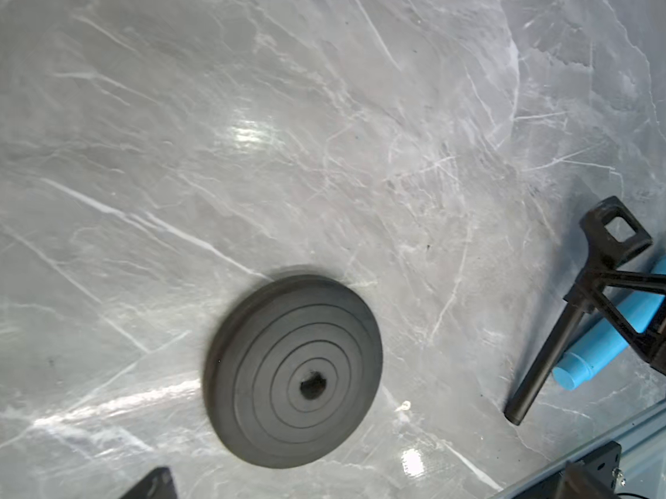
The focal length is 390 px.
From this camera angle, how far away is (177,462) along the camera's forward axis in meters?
0.227

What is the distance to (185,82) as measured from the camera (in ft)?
0.659

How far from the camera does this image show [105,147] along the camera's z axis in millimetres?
191

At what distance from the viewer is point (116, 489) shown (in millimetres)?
215

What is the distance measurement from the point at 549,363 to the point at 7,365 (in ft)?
1.230

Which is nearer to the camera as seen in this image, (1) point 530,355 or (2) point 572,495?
(2) point 572,495

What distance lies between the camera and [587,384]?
411 mm

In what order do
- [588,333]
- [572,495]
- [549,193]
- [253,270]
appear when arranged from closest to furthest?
[572,495] → [253,270] → [549,193] → [588,333]

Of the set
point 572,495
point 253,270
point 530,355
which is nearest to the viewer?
point 572,495

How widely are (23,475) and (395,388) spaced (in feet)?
0.696

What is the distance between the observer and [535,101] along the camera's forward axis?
0.308 meters

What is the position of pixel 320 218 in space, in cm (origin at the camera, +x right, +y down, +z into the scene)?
(-0.6, -1.7, 24.2)

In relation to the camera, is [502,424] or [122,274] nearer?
[122,274]

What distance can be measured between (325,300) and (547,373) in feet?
0.792

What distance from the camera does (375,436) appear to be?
0.287 metres

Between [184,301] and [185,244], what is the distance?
0.029 metres

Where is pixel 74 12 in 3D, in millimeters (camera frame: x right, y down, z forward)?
(-107, -93, 180)

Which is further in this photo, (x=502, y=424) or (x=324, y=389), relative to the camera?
(x=502, y=424)

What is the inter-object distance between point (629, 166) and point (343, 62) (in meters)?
0.336

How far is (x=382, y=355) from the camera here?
0.917 ft

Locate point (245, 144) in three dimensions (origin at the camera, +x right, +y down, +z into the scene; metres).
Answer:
(-0.045, -0.052, 0.217)

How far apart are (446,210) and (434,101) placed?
0.235 ft

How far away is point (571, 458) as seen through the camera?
419mm
